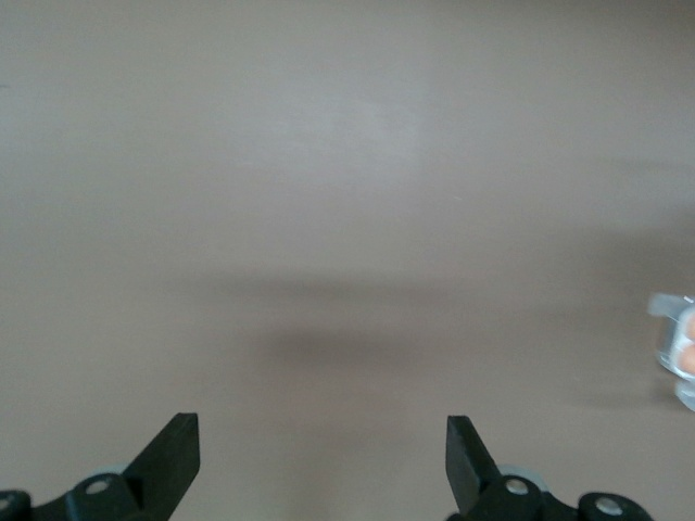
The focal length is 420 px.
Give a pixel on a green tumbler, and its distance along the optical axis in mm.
I can't spot any green tumbler.
